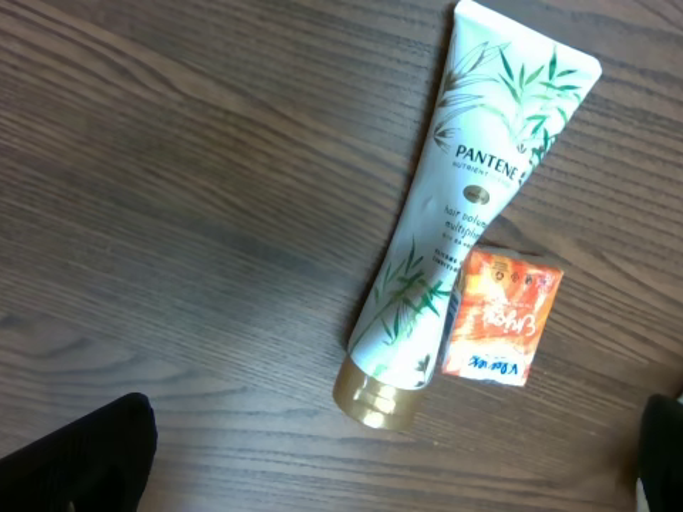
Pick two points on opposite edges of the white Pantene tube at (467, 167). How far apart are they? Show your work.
True size ≈ 18.4 cm
Edges: (370, 376), (532, 30)
Apparent size = √((532 - 370)² + (376 - 30)²) = 382 px
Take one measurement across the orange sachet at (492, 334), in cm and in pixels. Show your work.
True size ≈ 7.4 cm
Edges: (478, 380), (517, 256)
Apparent size = √((517 - 478)² + (380 - 256)²) = 130 px
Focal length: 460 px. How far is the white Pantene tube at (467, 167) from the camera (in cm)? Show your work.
Distance from the camera = focal length × true size / apparent size = 460 × 18.4 / 382 = 22.2 cm
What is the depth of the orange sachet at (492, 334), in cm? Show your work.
Distance from the camera = focal length × true size / apparent size = 460 × 7.4 / 130 = 26.2 cm
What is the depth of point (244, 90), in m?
0.23
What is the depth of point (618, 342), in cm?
30.0
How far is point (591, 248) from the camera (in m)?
0.28
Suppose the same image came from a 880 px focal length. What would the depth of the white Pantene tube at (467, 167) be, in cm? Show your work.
Distance from the camera = focal length × true size / apparent size = 880 × 18.4 / 382 = 42.4 cm
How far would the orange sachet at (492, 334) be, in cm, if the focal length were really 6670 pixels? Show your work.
Distance from the camera = focal length × true size / apparent size = 6670 × 7.4 / 130 = 379.7 cm
